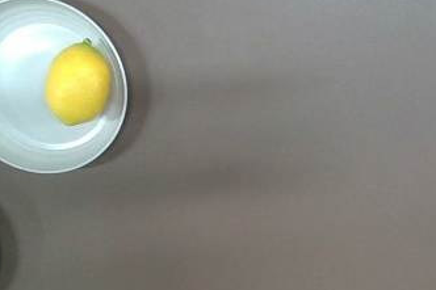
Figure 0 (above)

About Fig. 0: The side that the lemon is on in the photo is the left.
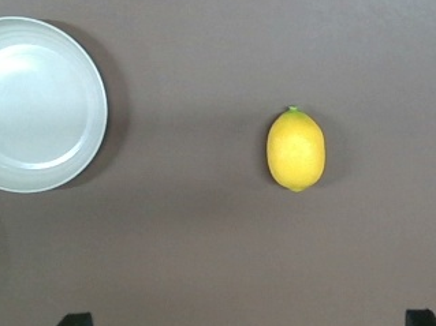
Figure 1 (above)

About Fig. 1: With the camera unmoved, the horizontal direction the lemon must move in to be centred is left.
